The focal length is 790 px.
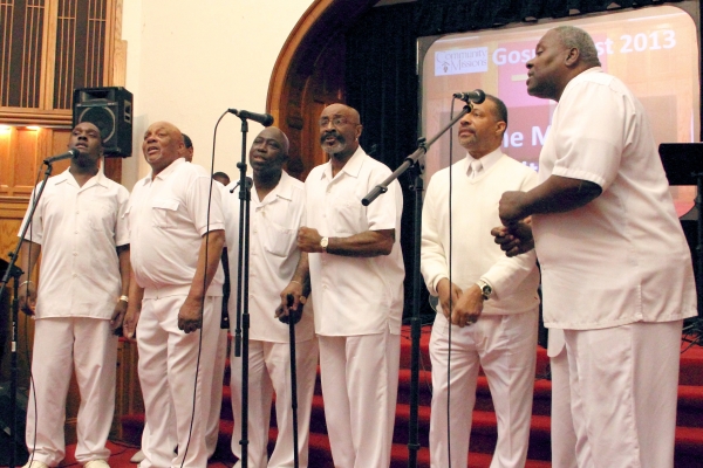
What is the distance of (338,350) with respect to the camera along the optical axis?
3373 mm

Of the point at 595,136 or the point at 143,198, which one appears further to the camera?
the point at 143,198

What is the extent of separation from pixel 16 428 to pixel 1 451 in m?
0.13

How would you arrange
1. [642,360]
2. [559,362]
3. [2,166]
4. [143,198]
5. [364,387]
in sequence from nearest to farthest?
[642,360] → [559,362] → [364,387] → [143,198] → [2,166]

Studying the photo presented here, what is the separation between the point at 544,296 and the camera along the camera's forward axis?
227cm

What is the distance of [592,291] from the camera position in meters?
2.14

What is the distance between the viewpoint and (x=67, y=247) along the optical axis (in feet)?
13.5

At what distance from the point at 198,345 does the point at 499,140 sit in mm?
1717

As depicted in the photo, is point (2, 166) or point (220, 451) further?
point (2, 166)

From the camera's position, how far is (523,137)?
609cm

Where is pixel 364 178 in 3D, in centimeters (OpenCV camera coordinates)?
(6, -24, 342)

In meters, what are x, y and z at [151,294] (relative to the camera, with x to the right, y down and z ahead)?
(-0.97, 0.29, 3.83)

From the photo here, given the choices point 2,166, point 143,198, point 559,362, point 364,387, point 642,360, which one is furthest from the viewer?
point 2,166

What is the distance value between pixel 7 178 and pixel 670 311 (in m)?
5.21

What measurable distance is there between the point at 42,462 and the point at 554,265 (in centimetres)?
303

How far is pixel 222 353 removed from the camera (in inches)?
162

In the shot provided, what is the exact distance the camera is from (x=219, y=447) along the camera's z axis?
438 cm

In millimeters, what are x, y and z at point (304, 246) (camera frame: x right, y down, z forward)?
(-202, 52, 3354)

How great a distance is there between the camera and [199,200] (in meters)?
3.83

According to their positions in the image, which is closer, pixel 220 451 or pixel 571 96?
pixel 571 96

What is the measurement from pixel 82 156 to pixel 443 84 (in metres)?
3.28

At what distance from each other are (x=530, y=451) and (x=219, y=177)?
3036 mm

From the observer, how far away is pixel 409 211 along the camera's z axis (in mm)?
6574
